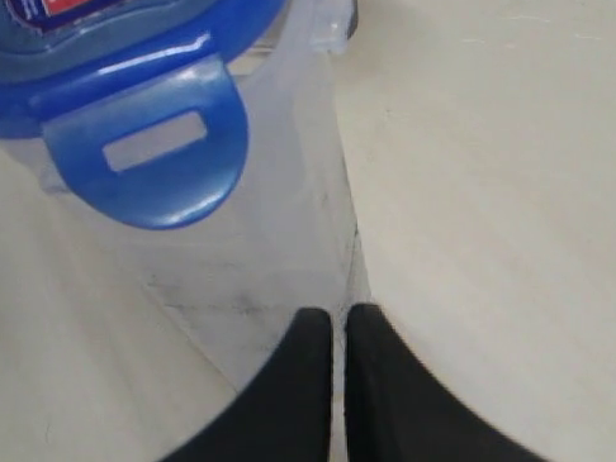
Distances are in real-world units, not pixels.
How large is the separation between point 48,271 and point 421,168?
0.198m

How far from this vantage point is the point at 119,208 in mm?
111

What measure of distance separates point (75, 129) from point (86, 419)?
7.94 inches

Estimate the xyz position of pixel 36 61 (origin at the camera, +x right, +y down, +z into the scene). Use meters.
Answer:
(-0.049, -0.031, 0.113)

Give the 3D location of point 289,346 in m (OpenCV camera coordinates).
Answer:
(-0.003, 0.018, 0.098)

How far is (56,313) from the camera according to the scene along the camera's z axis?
0.309 m

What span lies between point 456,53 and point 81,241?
0.236m

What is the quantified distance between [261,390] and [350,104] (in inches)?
11.33

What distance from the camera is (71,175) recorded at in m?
0.109

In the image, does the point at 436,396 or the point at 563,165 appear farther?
the point at 563,165

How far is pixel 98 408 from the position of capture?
27.6 cm

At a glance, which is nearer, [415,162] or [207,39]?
[207,39]

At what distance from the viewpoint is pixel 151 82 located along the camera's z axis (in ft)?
0.351

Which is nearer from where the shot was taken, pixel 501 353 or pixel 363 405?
pixel 363 405

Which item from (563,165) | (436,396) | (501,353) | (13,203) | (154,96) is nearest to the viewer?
(436,396)

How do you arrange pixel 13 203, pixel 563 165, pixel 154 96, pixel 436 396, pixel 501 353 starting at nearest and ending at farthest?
1. pixel 436 396
2. pixel 154 96
3. pixel 501 353
4. pixel 563 165
5. pixel 13 203

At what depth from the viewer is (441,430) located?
0.240 feet

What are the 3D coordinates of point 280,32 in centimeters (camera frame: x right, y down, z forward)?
(-0.5, -4.0, 12.3)

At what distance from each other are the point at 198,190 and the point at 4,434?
221 millimetres

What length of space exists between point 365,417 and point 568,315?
20.1 cm

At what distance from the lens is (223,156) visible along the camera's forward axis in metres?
0.112

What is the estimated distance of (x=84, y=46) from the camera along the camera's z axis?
0.370 ft

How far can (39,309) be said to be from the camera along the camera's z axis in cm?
31.3
